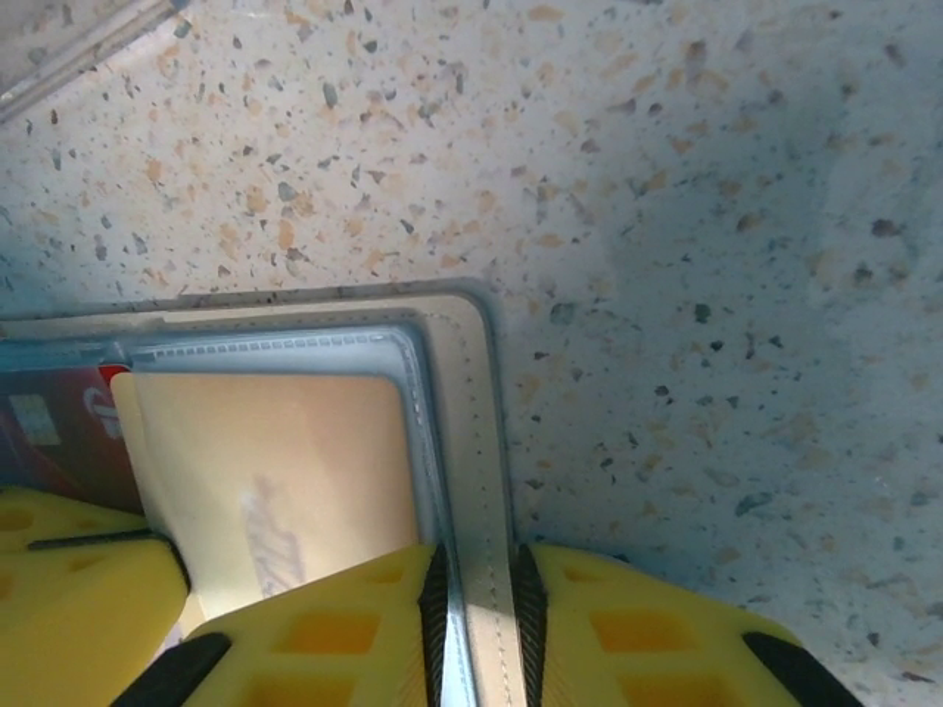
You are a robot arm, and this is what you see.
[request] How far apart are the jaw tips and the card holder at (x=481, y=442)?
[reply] 0.022 metres from the fingertips.
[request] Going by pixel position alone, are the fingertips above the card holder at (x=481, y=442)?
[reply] No.
